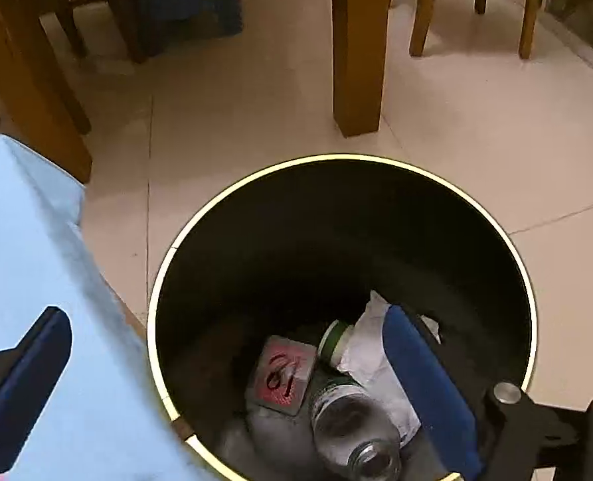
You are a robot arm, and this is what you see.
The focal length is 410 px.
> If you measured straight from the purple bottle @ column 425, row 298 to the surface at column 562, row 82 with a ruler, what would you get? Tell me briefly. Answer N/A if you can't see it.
N/A
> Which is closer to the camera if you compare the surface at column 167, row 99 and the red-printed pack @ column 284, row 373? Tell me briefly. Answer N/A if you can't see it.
The nearer one is the red-printed pack @ column 284, row 373.
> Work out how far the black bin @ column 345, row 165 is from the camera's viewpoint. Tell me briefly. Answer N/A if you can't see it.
Somewhere near 30 cm.
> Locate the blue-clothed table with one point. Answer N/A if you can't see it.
column 9, row 244
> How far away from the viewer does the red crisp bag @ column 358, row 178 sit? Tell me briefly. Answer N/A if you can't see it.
N/A
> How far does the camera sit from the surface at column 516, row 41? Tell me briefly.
Roughly 117 cm.
